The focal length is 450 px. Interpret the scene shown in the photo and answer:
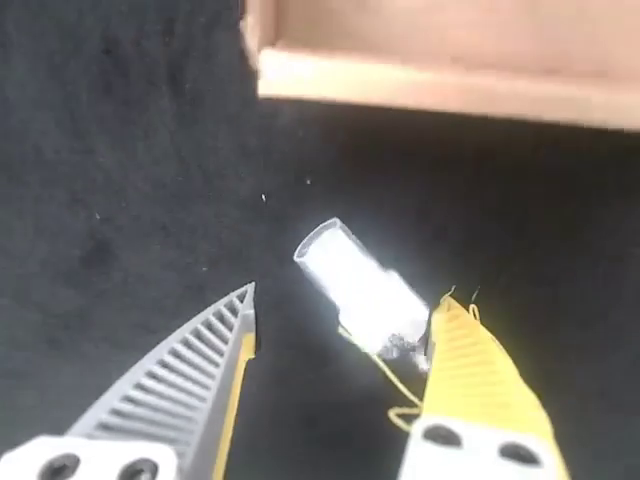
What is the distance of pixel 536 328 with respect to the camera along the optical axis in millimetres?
166

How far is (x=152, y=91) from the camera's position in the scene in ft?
0.43

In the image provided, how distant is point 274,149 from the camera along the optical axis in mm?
140

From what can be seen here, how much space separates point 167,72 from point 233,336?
0.256ft

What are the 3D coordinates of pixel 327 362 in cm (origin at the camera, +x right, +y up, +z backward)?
(0.7, -4.7, -16.6)

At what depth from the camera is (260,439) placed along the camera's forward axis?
176mm

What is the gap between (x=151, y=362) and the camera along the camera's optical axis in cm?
9.6

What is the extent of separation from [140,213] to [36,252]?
37mm

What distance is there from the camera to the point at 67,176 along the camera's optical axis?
0.456ft

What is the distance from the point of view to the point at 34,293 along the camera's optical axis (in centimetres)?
15.1

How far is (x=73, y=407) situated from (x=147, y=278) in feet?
0.20

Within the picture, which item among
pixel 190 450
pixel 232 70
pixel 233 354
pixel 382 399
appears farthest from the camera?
pixel 382 399

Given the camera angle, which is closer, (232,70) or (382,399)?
(232,70)

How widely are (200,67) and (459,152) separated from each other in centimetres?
8.2

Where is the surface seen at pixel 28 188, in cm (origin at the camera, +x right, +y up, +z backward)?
(-8.6, 1.4, -14.0)

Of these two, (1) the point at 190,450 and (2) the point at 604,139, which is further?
(2) the point at 604,139

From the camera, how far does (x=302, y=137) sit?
139 mm

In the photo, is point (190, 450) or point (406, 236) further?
point (406, 236)

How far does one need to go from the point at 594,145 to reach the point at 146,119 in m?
0.14

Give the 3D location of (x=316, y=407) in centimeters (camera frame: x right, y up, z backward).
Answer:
(0.3, -6.6, -17.3)

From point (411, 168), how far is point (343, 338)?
65mm

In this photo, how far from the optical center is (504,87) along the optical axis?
95 millimetres

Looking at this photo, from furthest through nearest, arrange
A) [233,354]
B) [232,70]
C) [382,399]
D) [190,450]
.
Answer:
[382,399]
[232,70]
[233,354]
[190,450]
